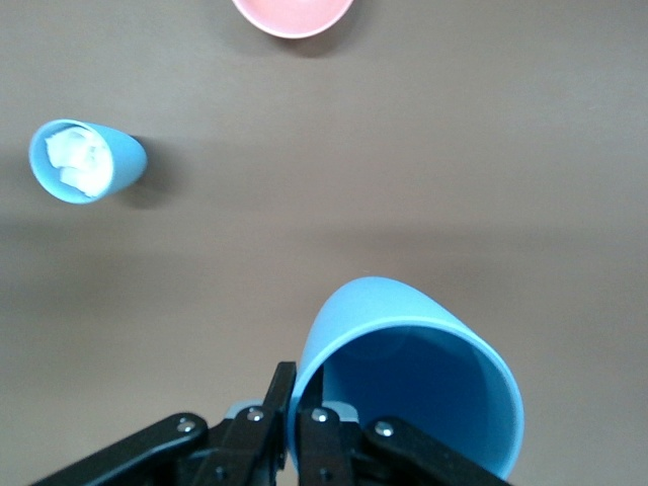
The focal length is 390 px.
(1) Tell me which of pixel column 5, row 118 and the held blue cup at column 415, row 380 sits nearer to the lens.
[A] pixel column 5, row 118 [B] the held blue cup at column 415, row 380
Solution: [B] the held blue cup at column 415, row 380
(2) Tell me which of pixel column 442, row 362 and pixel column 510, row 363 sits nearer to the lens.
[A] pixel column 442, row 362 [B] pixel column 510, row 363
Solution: [A] pixel column 442, row 362
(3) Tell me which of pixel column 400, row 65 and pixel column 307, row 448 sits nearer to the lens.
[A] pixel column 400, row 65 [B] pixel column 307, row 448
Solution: [B] pixel column 307, row 448
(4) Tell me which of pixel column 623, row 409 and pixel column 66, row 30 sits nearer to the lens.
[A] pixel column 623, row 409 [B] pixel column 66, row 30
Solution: [B] pixel column 66, row 30
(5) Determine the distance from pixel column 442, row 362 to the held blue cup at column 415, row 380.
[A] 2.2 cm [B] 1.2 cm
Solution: [A] 2.2 cm
